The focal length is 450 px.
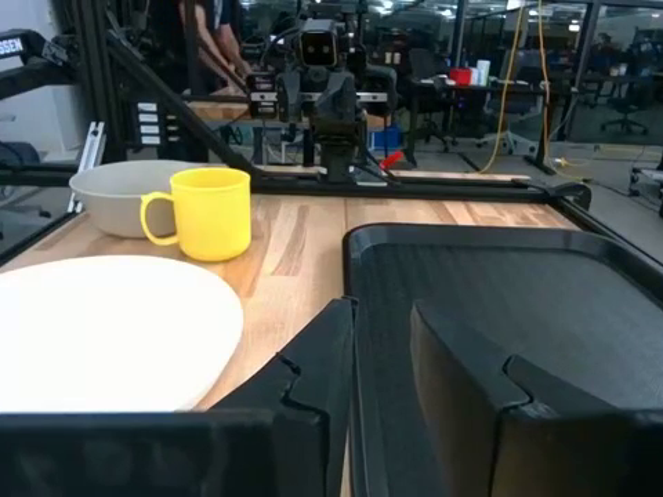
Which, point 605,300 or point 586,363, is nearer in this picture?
point 586,363

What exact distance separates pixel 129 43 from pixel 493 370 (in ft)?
2.510

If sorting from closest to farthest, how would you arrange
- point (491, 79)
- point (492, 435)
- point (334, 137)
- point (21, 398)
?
1. point (492, 435)
2. point (21, 398)
3. point (334, 137)
4. point (491, 79)

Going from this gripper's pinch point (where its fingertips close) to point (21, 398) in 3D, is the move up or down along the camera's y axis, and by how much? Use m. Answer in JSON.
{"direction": "down", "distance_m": 0.083}

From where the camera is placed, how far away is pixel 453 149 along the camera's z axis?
13.045 feet

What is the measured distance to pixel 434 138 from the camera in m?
4.114

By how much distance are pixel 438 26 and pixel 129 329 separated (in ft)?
13.340

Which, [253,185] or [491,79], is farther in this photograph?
[491,79]

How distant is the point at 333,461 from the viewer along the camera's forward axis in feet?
0.244

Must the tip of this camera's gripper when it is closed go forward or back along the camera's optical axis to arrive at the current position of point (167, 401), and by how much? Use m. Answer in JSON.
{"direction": "forward", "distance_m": 0.195}

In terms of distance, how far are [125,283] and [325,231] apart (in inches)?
10.33

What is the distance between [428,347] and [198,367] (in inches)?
11.21

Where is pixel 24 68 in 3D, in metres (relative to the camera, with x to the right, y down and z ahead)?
(-0.503, -0.295, 0.752)

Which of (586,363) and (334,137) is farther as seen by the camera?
(334,137)

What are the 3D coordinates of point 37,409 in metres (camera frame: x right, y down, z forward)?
(-0.192, 0.105, 0.299)

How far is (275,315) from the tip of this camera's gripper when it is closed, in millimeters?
314

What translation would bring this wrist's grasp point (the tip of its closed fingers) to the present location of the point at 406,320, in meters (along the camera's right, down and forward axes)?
(0.053, 0.047, 0.298)

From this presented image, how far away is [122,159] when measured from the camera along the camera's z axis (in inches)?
28.69

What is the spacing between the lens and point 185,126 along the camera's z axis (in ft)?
2.459

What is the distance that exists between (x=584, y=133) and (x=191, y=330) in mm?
4658

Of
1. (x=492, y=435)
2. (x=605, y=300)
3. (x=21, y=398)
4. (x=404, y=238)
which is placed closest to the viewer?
(x=492, y=435)

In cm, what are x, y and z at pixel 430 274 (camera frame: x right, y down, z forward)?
(11.0, 2.8, 49.5)

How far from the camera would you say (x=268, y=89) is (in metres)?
0.598

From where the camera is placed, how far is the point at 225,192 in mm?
470

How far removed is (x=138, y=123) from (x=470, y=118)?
3.568 metres

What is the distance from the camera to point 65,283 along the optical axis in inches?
16.63

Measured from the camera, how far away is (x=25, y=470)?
0.119 ft
